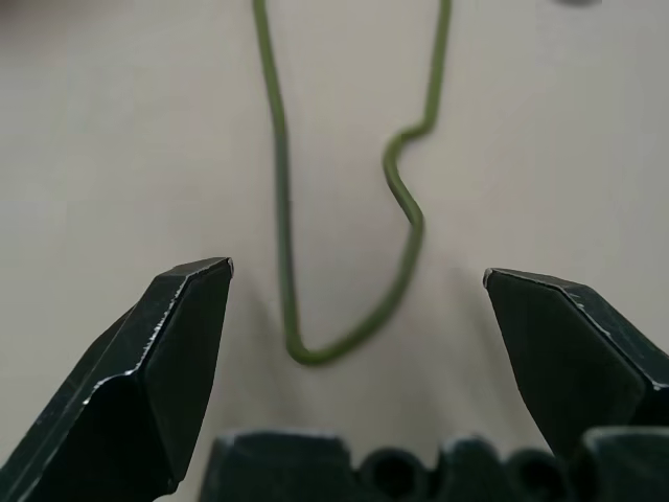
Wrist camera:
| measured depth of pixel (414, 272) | 0.139 metres |
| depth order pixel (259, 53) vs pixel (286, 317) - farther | pixel (259, 53) |
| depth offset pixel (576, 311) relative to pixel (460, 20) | -0.106 metres |
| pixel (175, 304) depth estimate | 0.067 metres |
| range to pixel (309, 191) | 0.142 metres |
